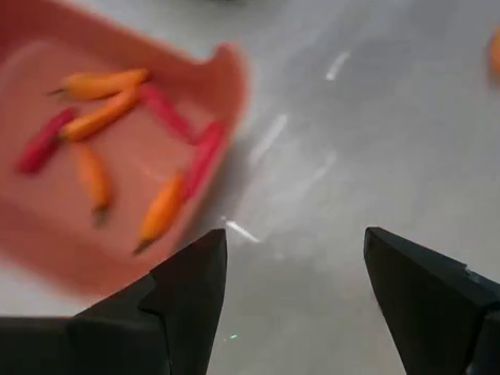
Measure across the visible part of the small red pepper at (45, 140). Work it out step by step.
Physical size ≈ 5.5 cm
Edge pixels: (20, 172), (72, 107)
Size in pixels = √((72 − 20)² + (172 − 107)²) = 83 px
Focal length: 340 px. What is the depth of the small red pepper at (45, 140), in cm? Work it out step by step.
Distance from the camera = focal length × physical size / size in pixels = 340 × 5.5 / 83 = 22.5 cm
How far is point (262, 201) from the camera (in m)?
0.238
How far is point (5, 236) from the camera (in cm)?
17.1
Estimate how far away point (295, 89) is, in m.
0.257
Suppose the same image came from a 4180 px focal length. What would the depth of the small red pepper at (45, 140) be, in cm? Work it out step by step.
Distance from the camera = focal length × physical size / size in pixels = 4180 × 5.5 / 83 = 277.0 cm
